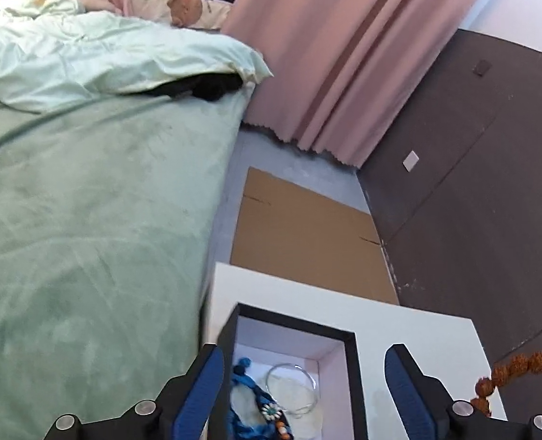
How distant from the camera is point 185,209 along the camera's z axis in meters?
0.35

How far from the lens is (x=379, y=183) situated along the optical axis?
1.54 meters

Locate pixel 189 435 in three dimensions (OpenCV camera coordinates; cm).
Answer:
(-2.5, 6.0, 6.6)

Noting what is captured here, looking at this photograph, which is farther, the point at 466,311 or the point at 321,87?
the point at 321,87

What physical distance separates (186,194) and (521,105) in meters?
1.15

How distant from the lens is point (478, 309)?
0.71 m

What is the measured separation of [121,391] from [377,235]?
1.37 metres

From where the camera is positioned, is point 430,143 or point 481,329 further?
point 430,143

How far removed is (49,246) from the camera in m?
0.23

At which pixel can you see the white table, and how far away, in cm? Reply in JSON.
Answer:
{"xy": [426, 331], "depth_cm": 35.1}

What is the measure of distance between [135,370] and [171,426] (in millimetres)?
162

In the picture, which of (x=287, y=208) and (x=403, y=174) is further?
(x=403, y=174)

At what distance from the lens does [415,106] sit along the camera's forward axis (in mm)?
1427

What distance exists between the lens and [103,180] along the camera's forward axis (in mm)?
325

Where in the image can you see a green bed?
[35, 249]

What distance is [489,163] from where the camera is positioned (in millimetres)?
854

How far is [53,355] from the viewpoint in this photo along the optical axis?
0.543ft

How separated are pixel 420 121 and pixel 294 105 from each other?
65.8cm

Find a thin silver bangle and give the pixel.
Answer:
[292, 385]

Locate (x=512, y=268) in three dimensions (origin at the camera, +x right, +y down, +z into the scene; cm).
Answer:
(69.7, 11.2, 64.7)

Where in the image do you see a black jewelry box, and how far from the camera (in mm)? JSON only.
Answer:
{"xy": [361, 399], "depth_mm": 183}
